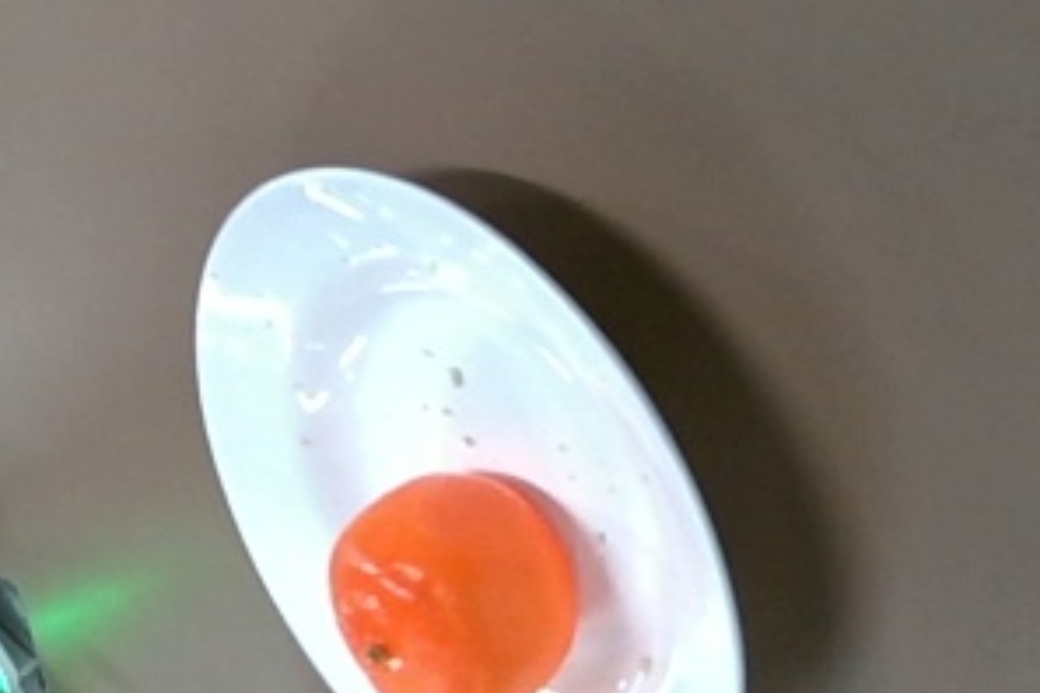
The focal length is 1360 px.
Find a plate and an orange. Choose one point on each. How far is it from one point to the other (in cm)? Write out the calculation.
Plate: pixel (341, 323), depth: about 41.8 cm
Orange: pixel (453, 596), depth: about 36.1 cm
Offset across the image: about 8.1 cm
Depth offset = 41.8 - 36.1 = 5.7 cm
Total distance = sqrt(offset across the image^2 + depth offset^2) = sqrt(8.1^2 + 5.7^2) = 9.9 cm
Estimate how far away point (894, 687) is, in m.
0.31
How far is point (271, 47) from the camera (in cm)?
40.8
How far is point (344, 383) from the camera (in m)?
0.43
